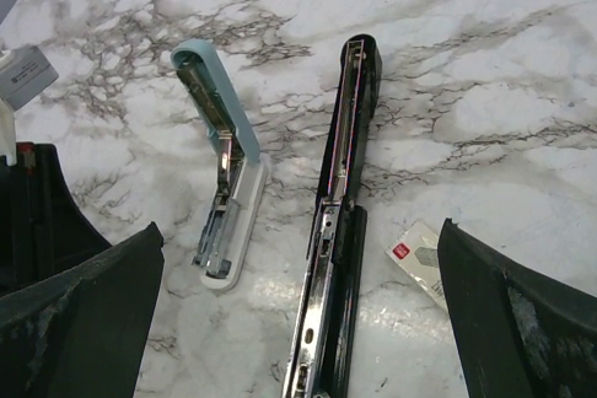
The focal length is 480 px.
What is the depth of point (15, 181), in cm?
28.2
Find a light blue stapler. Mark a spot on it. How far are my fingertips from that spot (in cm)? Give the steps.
Where the fingertips would meet: pixel (299, 242), depth ~ 14.9 cm
Light blue stapler: pixel (243, 170), depth ~ 36.1 cm
Forward = object depth - fingertip depth = 36.1 - 14.9 = 21.2 cm
Right of the fingertips ~ -5.0 cm
Down from the fingertips ~ -2.6 cm
Total distance = sqrt(forward**2 + right**2 + down**2) = sqrt(21.2**2 + (-5.0)**2 + (-2.6)**2) = 21.9 cm
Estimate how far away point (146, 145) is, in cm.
45.7
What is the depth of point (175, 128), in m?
0.452
